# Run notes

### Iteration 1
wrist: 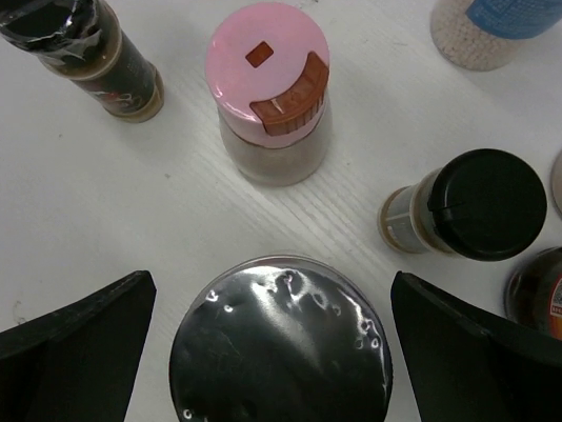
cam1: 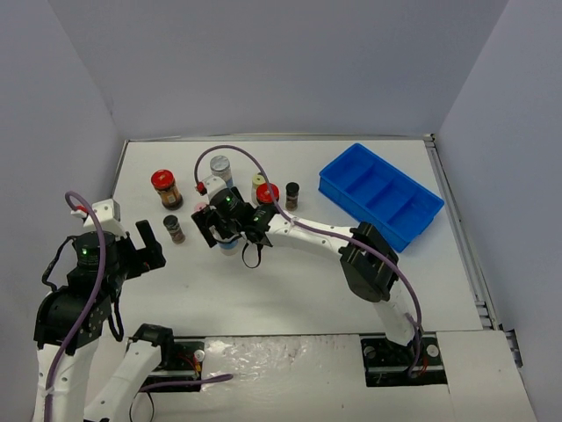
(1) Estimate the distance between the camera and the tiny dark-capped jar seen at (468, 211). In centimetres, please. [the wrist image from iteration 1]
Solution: 14.6 centimetres
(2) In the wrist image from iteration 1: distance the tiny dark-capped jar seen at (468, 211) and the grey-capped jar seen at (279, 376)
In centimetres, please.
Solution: 9.1 centimetres

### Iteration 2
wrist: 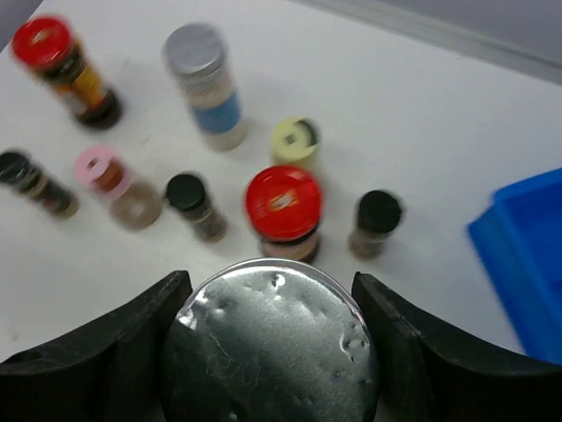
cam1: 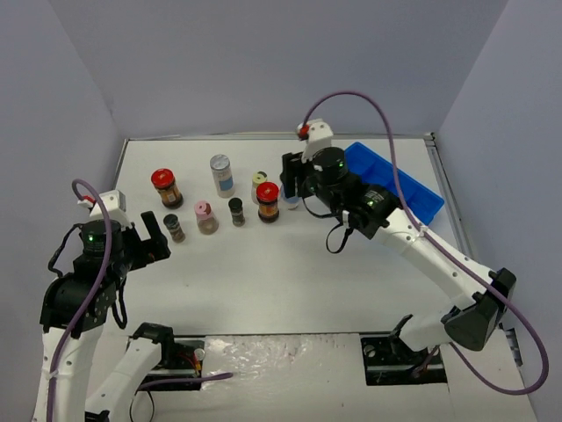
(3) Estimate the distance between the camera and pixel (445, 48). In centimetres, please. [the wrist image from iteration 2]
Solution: 55.3 centimetres
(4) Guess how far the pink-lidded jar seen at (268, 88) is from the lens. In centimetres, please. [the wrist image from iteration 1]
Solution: 14.9 centimetres
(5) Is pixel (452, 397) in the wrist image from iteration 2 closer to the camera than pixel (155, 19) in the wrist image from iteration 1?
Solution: Yes
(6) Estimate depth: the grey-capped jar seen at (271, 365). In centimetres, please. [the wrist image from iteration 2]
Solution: 10.2 centimetres
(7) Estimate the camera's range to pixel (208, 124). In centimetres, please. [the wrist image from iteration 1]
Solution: 25.7 centimetres
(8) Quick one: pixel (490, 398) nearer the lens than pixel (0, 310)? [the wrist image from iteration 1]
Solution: Yes
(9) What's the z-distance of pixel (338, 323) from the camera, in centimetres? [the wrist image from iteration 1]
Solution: 10.0 centimetres
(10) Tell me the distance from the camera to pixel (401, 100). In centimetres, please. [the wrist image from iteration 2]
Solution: 52.6 centimetres
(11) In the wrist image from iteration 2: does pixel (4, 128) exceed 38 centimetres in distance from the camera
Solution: Yes
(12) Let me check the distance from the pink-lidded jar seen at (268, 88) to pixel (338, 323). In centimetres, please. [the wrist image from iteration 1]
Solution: 8.8 centimetres
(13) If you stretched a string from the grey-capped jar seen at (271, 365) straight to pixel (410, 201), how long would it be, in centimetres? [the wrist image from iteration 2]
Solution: 40.6 centimetres
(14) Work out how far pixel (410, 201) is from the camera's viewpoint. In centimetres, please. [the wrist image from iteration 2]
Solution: 47.6 centimetres
